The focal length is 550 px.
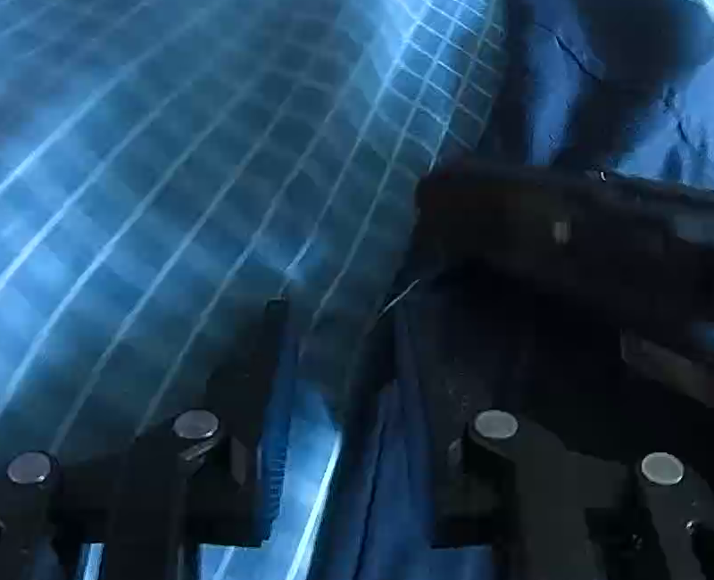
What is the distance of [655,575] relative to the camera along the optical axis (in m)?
0.054

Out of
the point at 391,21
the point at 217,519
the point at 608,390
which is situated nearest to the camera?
the point at 217,519

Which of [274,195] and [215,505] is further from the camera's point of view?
[274,195]

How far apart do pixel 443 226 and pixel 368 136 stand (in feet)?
0.116

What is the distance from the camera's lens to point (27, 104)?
10.2 centimetres

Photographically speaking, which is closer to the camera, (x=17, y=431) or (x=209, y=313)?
(x=17, y=431)

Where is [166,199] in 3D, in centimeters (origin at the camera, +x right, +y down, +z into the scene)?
(-4.1, -1.9, 11.1)

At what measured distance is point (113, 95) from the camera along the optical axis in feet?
0.372

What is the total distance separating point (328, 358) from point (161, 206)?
0.048m

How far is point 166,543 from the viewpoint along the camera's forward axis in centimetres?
5.9

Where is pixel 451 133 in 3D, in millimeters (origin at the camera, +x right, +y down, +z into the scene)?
(28, -45, 153)

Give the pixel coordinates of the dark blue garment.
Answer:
(598,69)

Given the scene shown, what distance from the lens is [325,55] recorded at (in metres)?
0.145

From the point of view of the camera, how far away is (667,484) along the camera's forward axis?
0.065m

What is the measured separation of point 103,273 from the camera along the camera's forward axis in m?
0.100

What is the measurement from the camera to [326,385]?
0.111 m

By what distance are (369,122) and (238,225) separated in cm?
5.0

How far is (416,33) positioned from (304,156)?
72 mm

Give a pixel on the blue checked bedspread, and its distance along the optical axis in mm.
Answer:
(37, 69), 106 mm
